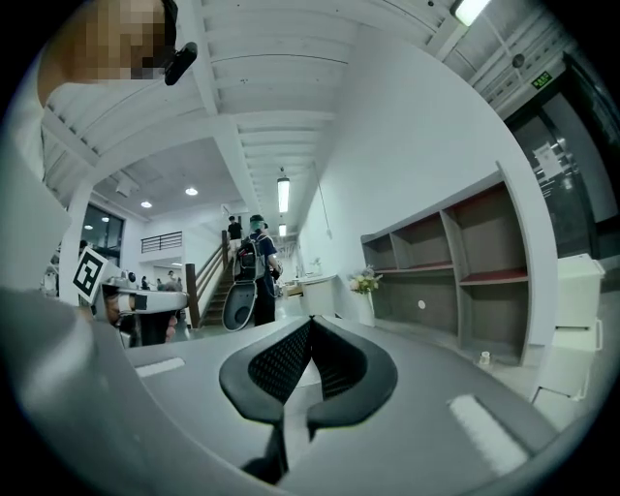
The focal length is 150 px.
true distance the surface at x=442, y=232 to the surface at x=189, y=258: 3.8 m
the surface at x=433, y=250 depth value: 0.6 m
the surface at x=442, y=232 z-depth: 0.5 m
the surface at x=342, y=293 camera distance: 1.8 m
the surface at x=251, y=140 to the surface at x=338, y=292 dist: 2.3 m
the surface at x=325, y=202 depth: 2.0 m
the surface at x=338, y=292 camera range: 1.9 m
depth reading for the surface at x=251, y=140: 1.6 m
